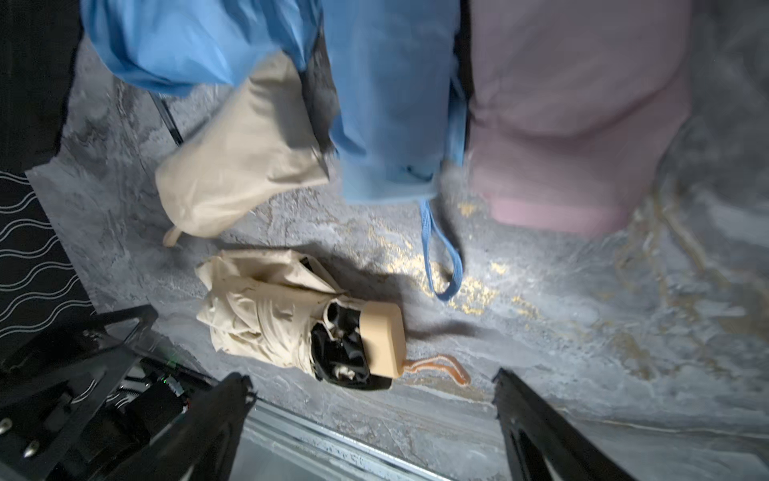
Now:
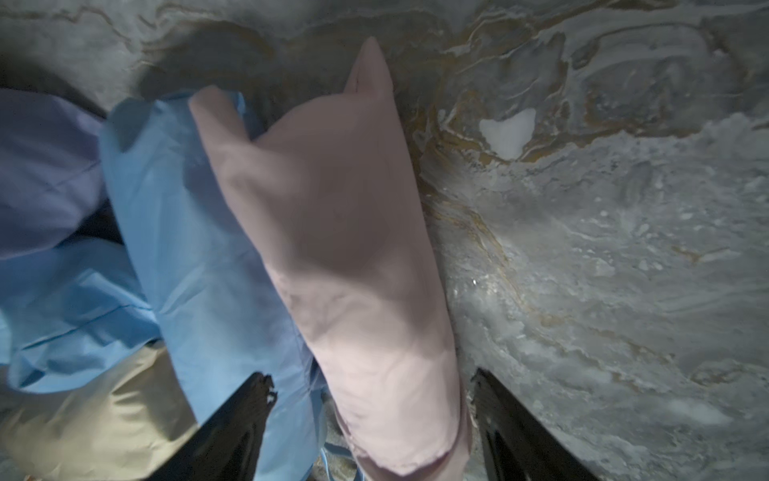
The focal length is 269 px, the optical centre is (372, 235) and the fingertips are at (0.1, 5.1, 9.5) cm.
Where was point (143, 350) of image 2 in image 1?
[280, 54]
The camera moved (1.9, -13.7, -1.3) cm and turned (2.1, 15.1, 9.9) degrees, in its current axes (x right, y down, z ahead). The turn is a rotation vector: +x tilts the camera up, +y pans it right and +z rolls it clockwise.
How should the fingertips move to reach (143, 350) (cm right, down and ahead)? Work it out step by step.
Match in image 1: (280, 54)
Lens distortion: small
Without the rotation = (280, 54) rotated by (-2.1, -15.1, -9.9) degrees = (159, 68)
Shift in y = 68 − 350 = -282 px
Pixels from centre = 68 − 235 = -167 px
Depth = (focal length × move down − pixels from centre × move ahead) ÷ shift = (269 × (-13.7) − (-167) × (-1.3)) ÷ (-282) = (-3685.3 − 217.1) ÷ (-282) = -3902.4 ÷ (-282) = 13.8 cm
Right of the camera ≈ -11.8 cm
Down from the camera ≈ 5.6 cm
Offset = (right, down, depth) − fingertips = (-11.8, 5.6, 13.8) − (0.1, 5.1, 9.5) = (-11.9, 0.5, 4.3) cm
Between the fingers? no
